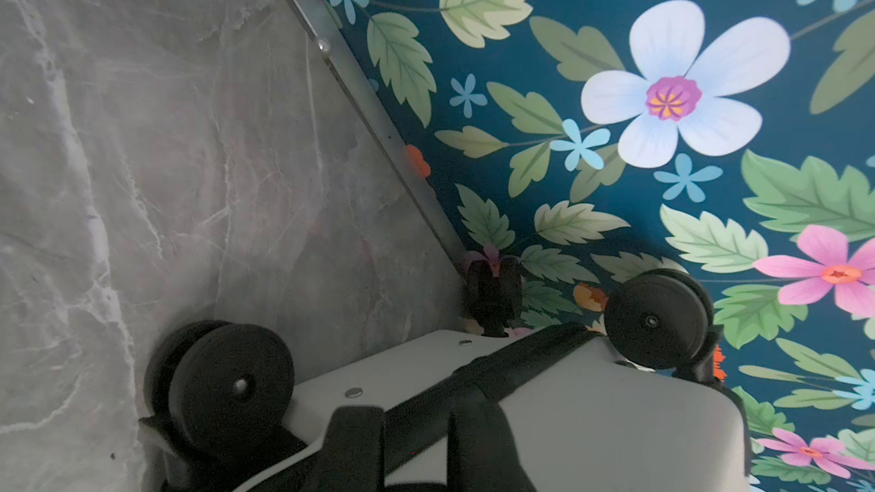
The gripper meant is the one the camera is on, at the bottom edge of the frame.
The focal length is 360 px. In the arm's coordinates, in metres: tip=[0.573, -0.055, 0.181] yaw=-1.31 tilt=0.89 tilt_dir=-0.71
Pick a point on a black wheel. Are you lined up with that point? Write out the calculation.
Black wheel: at (232, 377)
Spot straight below the gripper: (418, 482)
Offset right in the picture ≈ -0.002 m
Offset up in the picture ≈ 0.001 m
Picture right, in the arm's axes = (cos(yaw), sin(yaw)) = (cos(-1.31), sin(-1.31)) = (0.258, -0.966)
Picture up, in the arm's axes = (-sin(yaw), cos(yaw)) = (0.966, 0.258)
Move = offset right * picture right + offset up * picture up = -0.002 * (0.258, -0.966) + 0.001 * (0.966, 0.258) = (0.000, 0.002) m
Target = tip + move = (0.573, -0.055) + (0.000, 0.002) = (0.573, -0.053) m
Distance to move = sqrt(0.000^2 + 0.002^2) = 0.002 m
Lined up (within 0.02 m)? 0.002 < 0.02, so yes
